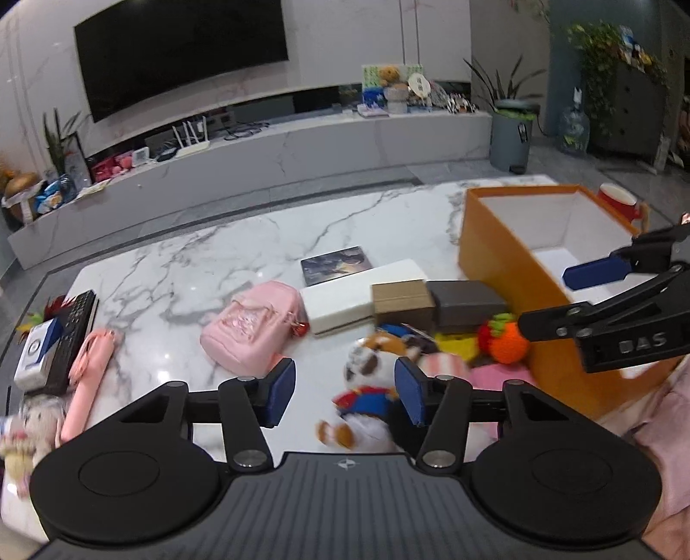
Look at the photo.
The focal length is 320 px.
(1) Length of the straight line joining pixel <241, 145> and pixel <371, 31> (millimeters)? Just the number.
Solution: 996
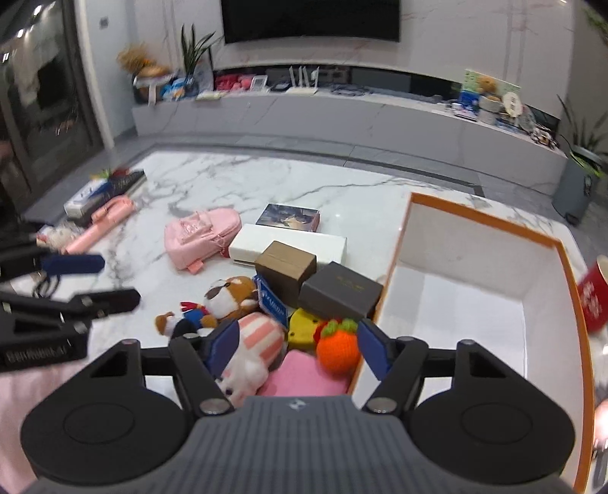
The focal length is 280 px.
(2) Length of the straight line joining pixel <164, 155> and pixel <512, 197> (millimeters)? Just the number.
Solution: 1666
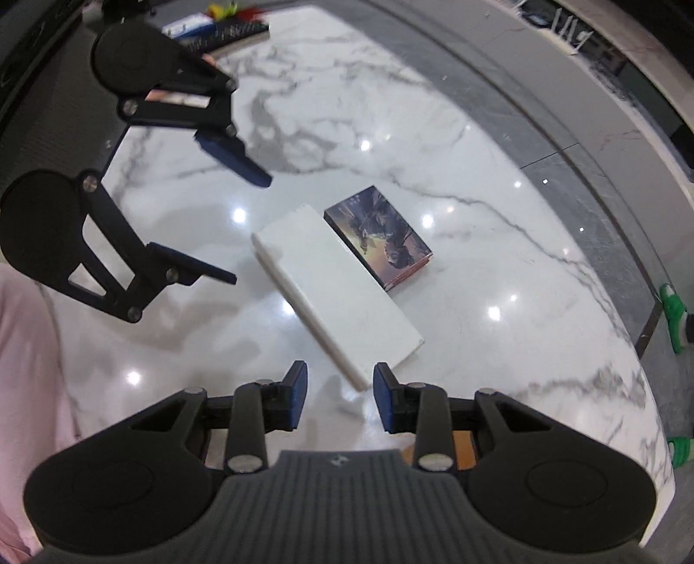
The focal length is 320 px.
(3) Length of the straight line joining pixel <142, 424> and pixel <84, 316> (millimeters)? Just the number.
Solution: 258
